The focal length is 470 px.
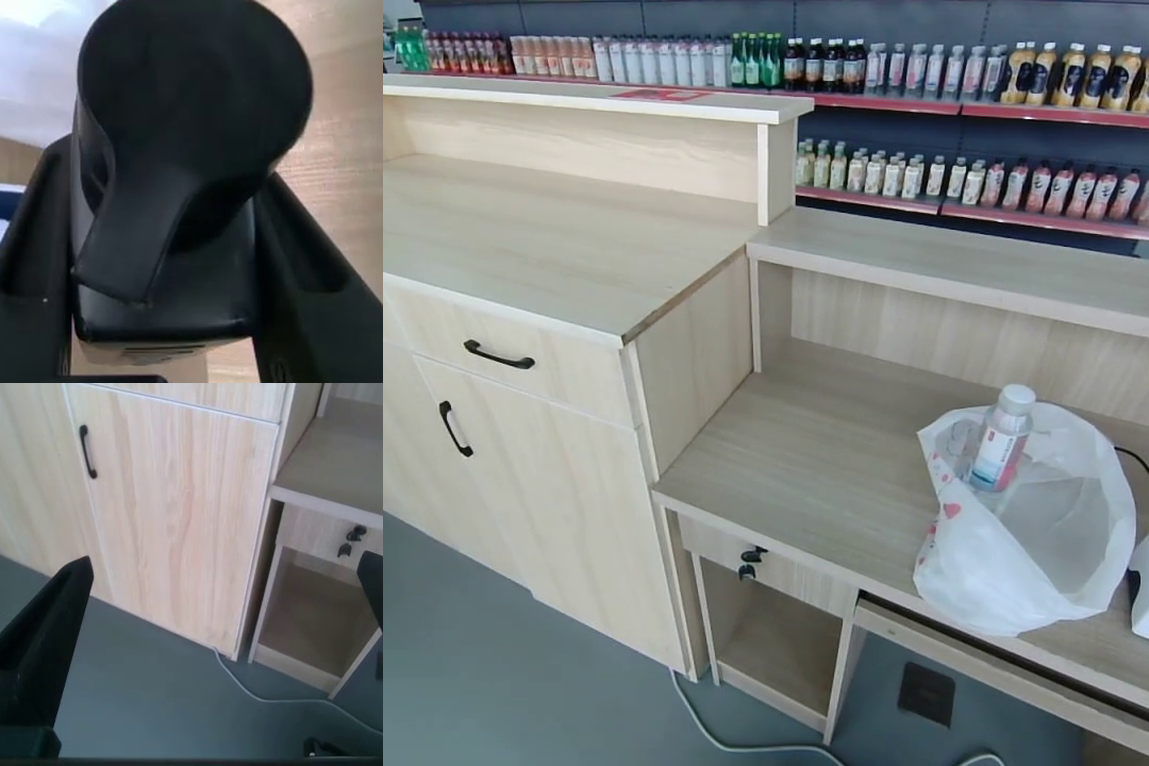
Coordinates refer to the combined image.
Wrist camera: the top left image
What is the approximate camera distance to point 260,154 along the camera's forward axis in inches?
2.51

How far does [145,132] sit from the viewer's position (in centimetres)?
6.2

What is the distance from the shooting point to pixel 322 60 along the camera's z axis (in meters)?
0.45

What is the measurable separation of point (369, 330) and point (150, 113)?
0.05 metres

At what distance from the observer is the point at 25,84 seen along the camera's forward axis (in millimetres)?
156

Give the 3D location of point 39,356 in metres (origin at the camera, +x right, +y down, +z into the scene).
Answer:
(-0.023, 0.025, 0.067)

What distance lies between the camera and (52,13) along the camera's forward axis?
12.8 cm

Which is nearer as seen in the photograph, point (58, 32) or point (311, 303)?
point (311, 303)

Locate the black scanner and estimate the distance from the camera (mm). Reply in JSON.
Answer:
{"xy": [188, 135], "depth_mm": 63}

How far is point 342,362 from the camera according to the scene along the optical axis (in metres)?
0.07

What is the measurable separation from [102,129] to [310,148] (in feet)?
1.32

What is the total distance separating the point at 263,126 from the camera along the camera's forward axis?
0.212 feet

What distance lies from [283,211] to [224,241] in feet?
0.06

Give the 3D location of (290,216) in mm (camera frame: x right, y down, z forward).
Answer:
(18, 5, 96)

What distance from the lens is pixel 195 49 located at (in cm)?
6.6

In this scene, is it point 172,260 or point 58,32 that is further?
point 58,32

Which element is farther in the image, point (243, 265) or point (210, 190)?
point (243, 265)
